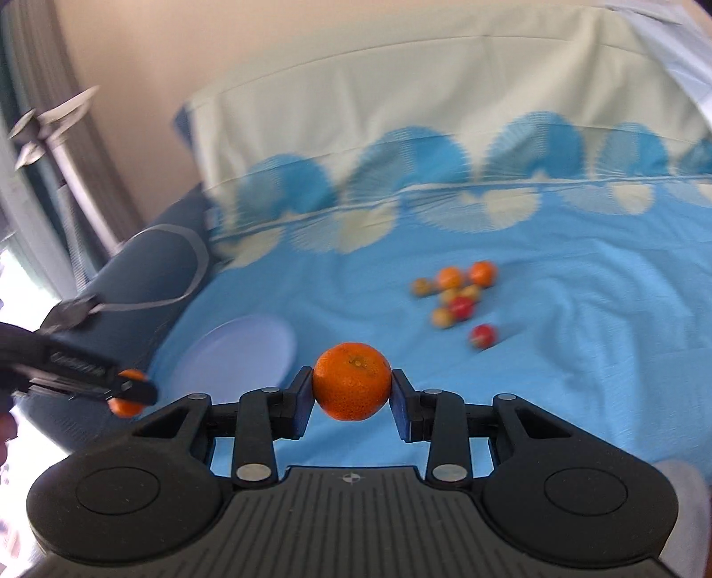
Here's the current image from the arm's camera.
is the plate at (240, 356) further away than 0.83 meters from cam
Nope
How far back from the lens is point (516, 346), in m? Roughly is fine.
Somewhere near 0.34 meters.
Quick one: point (490, 342) or point (217, 197), which is farther out from the camera?
Point (217, 197), by depth.
